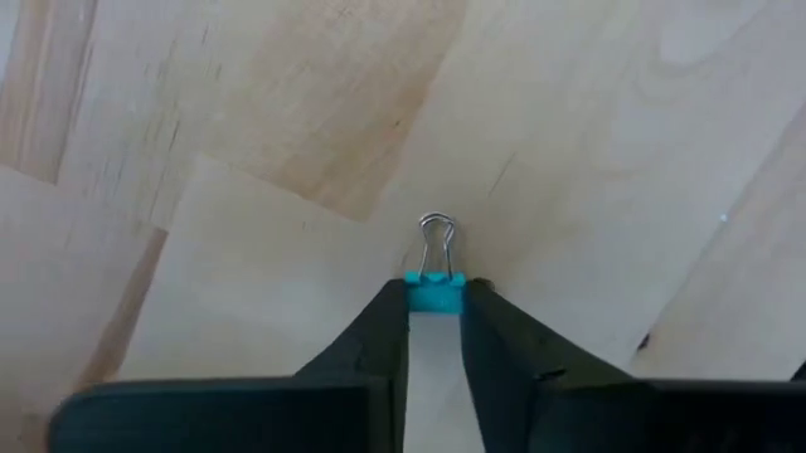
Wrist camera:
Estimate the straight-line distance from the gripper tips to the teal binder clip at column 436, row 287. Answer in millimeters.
Distance is 14 millimeters.
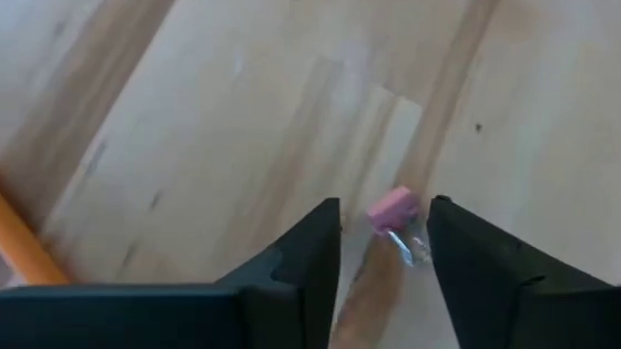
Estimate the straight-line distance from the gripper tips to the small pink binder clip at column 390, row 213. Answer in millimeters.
Distance is 5 millimeters.
